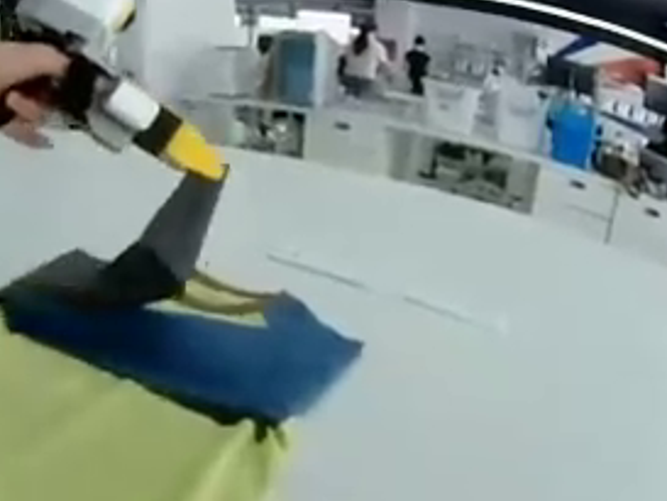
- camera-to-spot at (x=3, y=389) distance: 1 foot
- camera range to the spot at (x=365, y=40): 15 feet
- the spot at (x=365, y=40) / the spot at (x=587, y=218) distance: 10 feet
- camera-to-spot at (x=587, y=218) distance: 7 feet
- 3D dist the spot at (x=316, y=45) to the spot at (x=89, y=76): 8 feet
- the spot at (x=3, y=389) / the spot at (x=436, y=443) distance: 1 foot
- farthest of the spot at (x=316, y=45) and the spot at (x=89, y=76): the spot at (x=316, y=45)
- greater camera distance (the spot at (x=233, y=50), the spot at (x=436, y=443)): the spot at (x=233, y=50)
